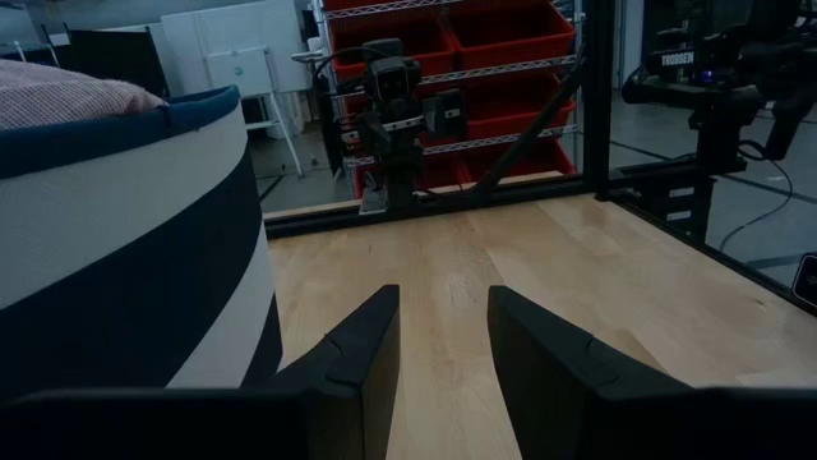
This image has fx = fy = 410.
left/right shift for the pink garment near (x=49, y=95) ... 0.11 m to the left
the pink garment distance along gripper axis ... 0.02 m
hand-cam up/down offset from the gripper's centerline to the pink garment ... 0.05 m up
